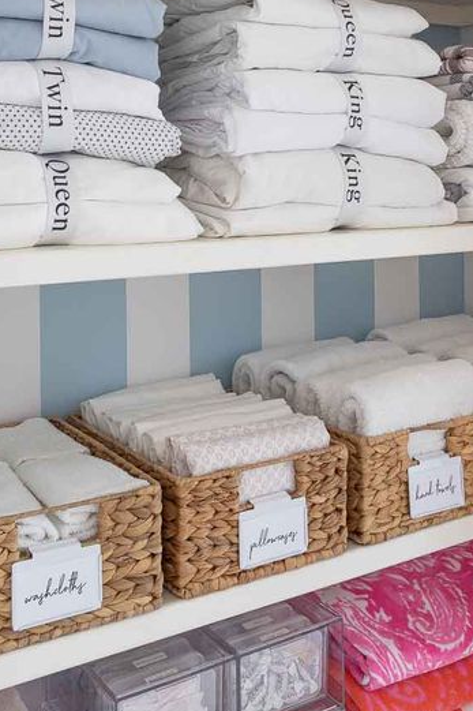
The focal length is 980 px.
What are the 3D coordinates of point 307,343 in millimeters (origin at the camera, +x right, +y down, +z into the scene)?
(103, -16, 1436)

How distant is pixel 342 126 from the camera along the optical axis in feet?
3.69

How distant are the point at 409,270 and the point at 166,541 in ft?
2.54

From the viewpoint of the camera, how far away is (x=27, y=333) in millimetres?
1219

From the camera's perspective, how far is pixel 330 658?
121cm

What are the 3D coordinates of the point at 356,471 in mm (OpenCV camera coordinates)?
(139, 135, 1132)

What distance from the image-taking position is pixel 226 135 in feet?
3.42

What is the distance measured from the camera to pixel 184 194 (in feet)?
3.65

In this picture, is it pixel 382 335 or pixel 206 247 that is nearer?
pixel 206 247

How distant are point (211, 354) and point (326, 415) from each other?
23cm

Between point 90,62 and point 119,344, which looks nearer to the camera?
point 90,62

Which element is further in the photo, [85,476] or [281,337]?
[281,337]

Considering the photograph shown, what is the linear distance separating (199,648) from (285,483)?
0.23 meters

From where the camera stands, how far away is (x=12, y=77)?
893mm

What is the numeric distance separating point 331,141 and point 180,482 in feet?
1.38

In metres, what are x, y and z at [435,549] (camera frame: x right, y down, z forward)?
(0.24, 0.24, 1.18)

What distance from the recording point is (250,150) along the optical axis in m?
1.05

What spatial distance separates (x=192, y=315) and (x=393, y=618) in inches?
19.2

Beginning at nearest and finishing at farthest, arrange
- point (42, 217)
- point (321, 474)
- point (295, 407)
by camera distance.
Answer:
1. point (42, 217)
2. point (321, 474)
3. point (295, 407)

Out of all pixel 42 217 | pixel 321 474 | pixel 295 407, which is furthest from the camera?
pixel 295 407

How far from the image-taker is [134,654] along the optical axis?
110cm

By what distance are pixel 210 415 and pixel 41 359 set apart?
25 centimetres

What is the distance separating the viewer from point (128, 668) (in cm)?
107
